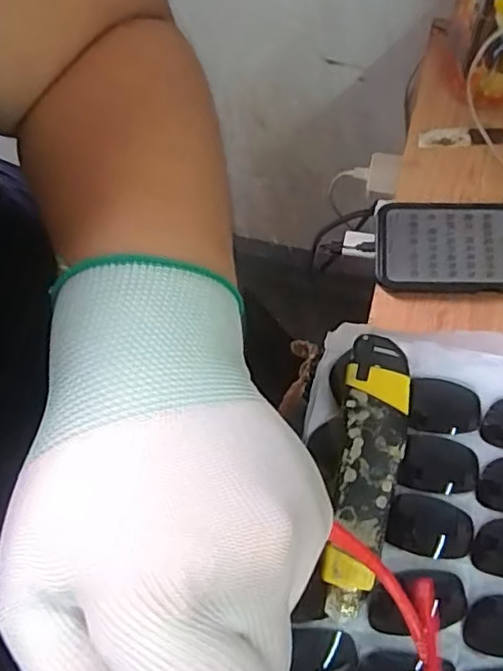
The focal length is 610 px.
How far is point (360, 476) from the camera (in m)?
0.342
